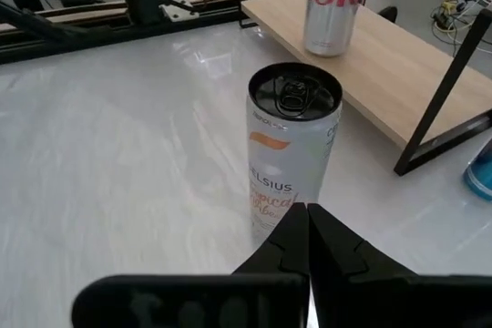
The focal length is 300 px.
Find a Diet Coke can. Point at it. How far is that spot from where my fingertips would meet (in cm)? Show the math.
Where the fingertips would meet: at (309, 215), depth ≈ 10.9 cm
Diet Coke can: at (331, 14), depth ≈ 35.9 cm
Ahead = object depth − fingertip depth = 35.9 − 10.9 = 25.0 cm
Right of the fingertips ≈ 5.1 cm
Down from the fingertips ≈ -20.1 cm
Total distance = √(ahead² + right² + down²) = √(25.0² + 5.1² + (-20.1)²) = 32.5 cm
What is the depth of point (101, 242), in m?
0.27
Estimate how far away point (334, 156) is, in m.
0.36
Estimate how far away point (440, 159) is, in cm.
36.4
